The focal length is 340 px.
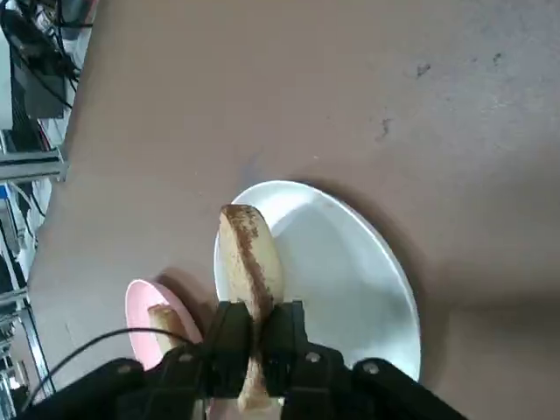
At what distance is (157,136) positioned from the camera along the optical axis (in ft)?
1.225

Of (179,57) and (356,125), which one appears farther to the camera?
(179,57)

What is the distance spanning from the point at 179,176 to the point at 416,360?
27.8 cm

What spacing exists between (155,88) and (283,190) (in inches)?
8.56

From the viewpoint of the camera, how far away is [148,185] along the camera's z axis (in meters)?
0.415

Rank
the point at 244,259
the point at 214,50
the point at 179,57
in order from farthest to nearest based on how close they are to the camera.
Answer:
the point at 179,57 → the point at 214,50 → the point at 244,259

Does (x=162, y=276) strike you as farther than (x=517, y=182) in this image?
Yes

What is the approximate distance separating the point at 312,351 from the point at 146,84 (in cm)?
35.6

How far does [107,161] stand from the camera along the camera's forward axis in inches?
19.57

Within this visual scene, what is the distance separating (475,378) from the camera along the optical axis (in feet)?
0.589

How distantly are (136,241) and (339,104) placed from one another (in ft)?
1.256

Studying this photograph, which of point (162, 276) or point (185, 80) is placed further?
point (162, 276)

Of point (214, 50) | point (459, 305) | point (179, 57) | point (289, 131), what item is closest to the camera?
point (459, 305)

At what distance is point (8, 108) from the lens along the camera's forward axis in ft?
2.051

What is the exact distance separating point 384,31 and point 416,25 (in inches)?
0.67

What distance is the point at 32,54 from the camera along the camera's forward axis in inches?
20.72

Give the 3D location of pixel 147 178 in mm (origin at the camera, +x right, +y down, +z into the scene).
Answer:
(-166, -42, 413)

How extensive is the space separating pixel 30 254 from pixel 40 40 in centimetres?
97.3

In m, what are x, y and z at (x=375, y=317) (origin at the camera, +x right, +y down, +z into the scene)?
(0.057, 0.063, 0.206)

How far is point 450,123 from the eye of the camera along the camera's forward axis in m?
0.163

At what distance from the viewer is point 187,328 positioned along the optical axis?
1.122 ft

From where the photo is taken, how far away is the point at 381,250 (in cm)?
19.1

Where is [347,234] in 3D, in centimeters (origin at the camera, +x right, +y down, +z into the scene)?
(4.0, 1.3, 20.8)
